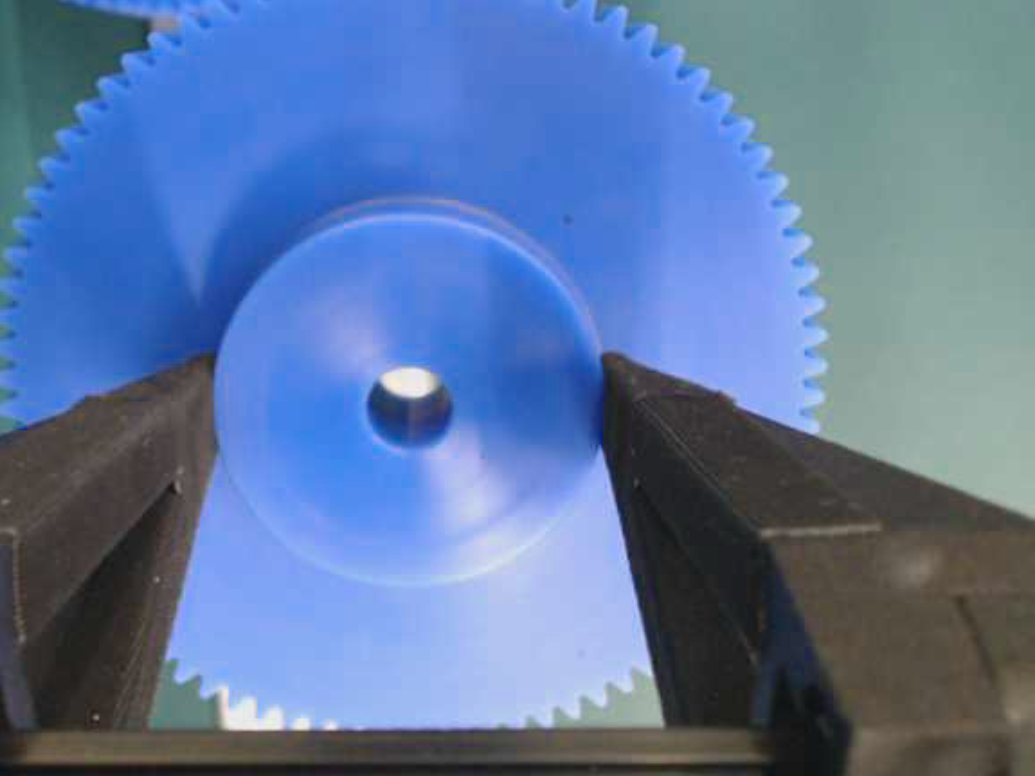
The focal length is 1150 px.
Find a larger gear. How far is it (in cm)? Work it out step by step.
Location: (357, 159)
Opposite edges: (206, 14), (645, 667)
Size in the image = √((645 − 206)² + (667 − 14)²) = 787 px
True size ≈ 11.5 cm
Distance from the camera = focal length × true size / size in the image = 1150 × 11.5 / 787 = 16.8 cm
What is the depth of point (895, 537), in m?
0.086
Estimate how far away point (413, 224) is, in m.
0.152
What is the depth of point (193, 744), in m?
0.077
